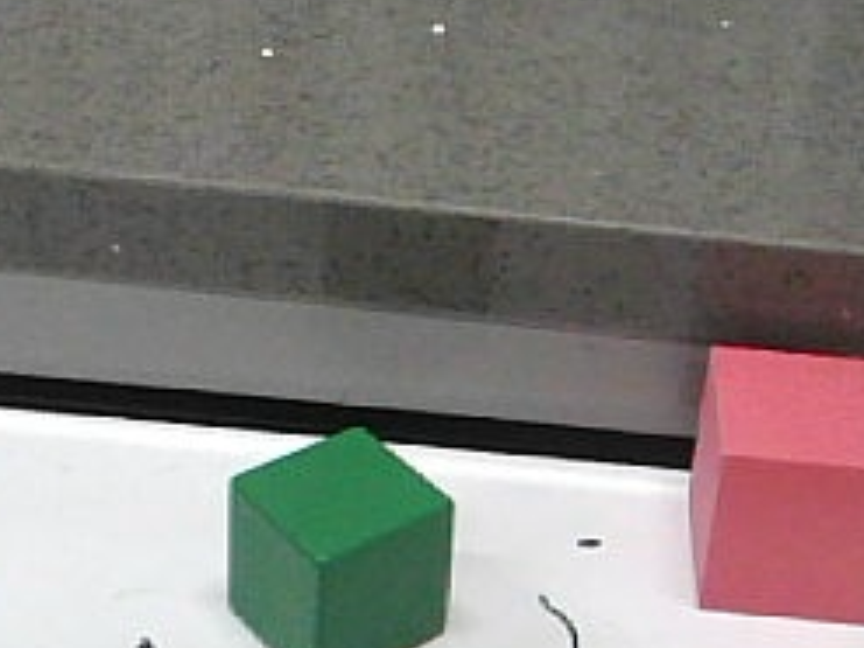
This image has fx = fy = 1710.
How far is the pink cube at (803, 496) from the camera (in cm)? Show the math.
True size ~ 8.1 cm
Opposite edges: (792, 613), (817, 355)
Size in the image = sqrt((817 - 792)**2 + (613 - 355)**2) = 259 px
Depth = focal length * true size / size in the image = 1710 * 8.1 / 259 = 53.5 cm
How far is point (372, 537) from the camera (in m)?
0.478
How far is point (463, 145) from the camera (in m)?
0.599
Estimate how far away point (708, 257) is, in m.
0.560
